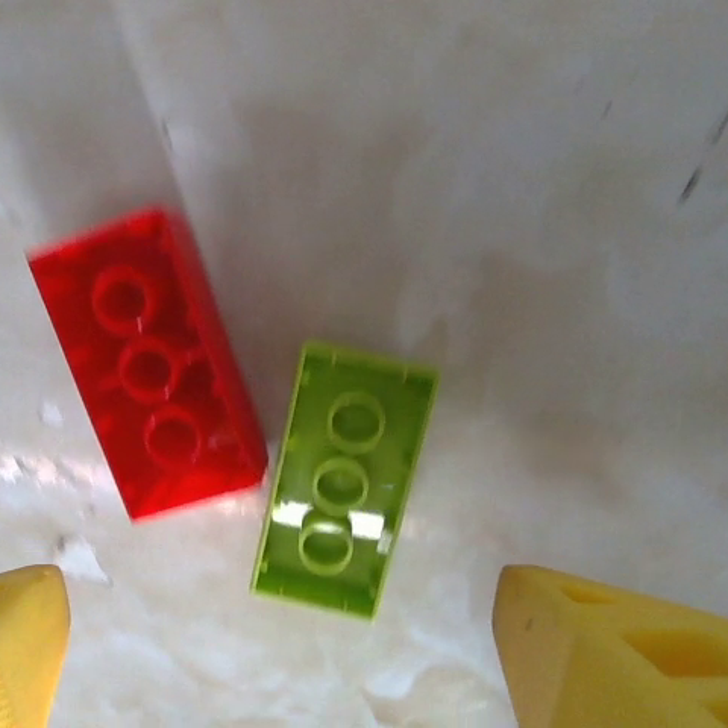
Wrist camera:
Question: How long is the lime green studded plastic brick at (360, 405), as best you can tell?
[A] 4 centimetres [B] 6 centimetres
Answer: B

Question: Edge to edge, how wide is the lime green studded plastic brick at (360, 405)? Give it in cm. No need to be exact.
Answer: 3 centimetres

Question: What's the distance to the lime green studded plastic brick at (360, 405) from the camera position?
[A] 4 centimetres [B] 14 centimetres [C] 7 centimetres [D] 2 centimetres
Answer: B

